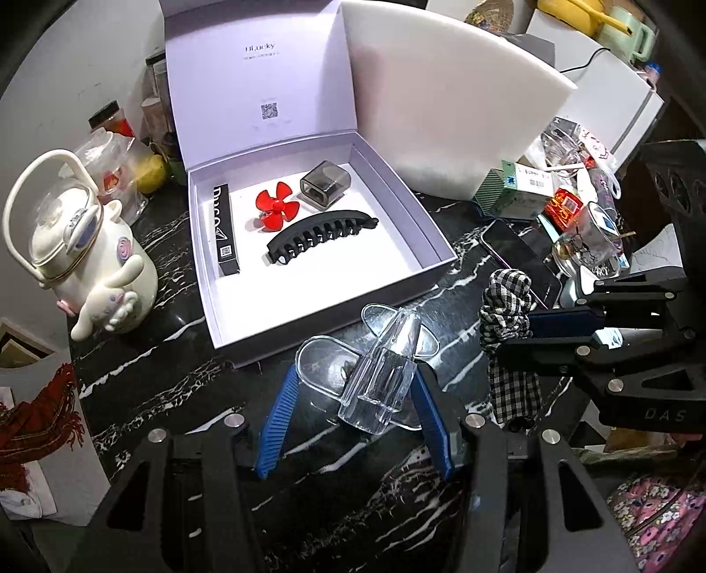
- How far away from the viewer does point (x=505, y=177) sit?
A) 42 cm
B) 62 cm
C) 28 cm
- C
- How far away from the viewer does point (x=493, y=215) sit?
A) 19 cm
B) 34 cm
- B
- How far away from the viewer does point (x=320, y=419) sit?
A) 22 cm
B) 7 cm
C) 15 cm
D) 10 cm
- A
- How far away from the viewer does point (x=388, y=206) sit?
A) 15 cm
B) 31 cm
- B
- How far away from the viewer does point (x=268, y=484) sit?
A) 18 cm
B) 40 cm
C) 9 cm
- A
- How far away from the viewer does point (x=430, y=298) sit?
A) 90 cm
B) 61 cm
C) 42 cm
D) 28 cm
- D
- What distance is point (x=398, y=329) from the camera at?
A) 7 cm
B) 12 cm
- B
